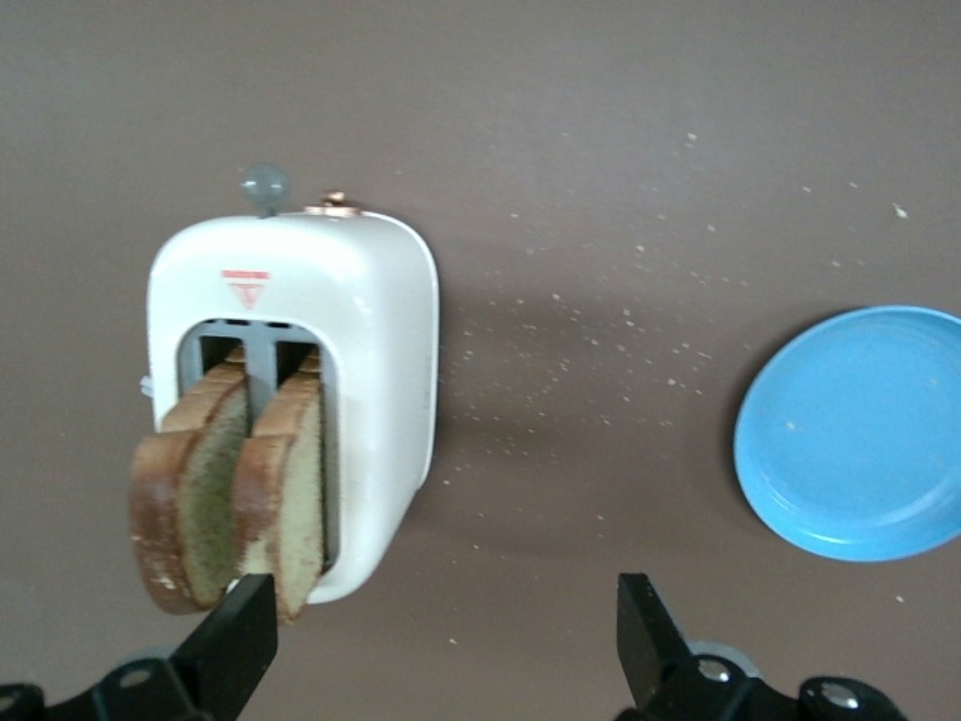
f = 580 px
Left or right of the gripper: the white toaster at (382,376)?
Left

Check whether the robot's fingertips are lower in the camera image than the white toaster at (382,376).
Yep

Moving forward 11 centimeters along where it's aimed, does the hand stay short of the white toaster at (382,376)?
Yep

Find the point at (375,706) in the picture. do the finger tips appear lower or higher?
Higher

